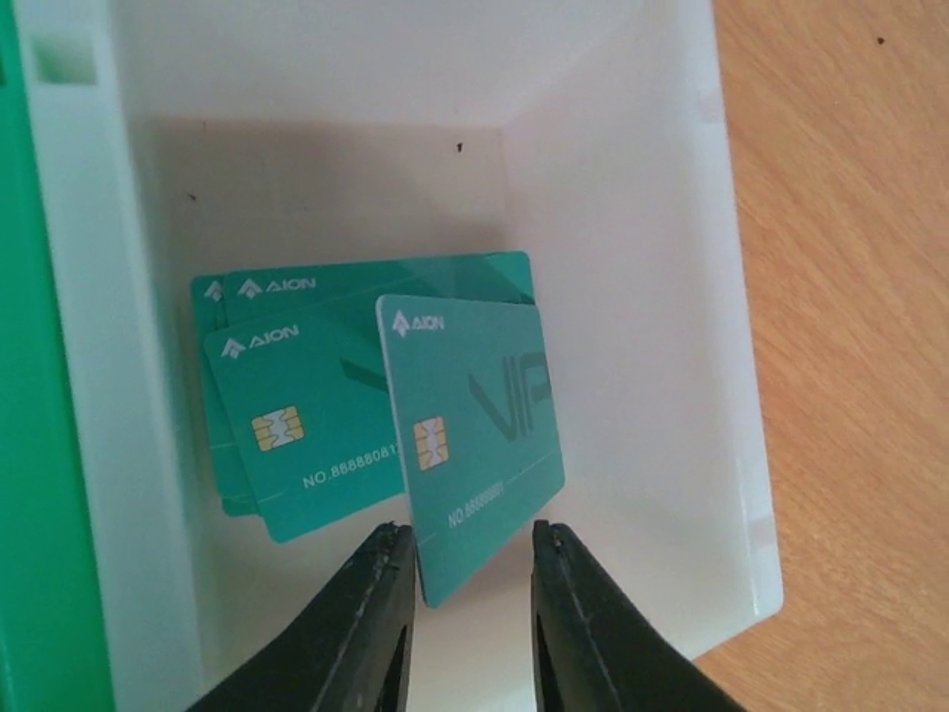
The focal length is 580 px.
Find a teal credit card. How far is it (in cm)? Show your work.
Position in the image: (466, 362)
Opposite edges: (455, 299), (497, 551)
Apparent size = √((497 - 455)² + (551 - 299)²) = 255 px
Real size ≈ 5.4 cm
Distance from the camera = focal length × real size / apparent size = 580 × 5.4 / 255 = 12.3 cm
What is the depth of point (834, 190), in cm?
25.4
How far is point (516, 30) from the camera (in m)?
0.125
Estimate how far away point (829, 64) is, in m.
0.256
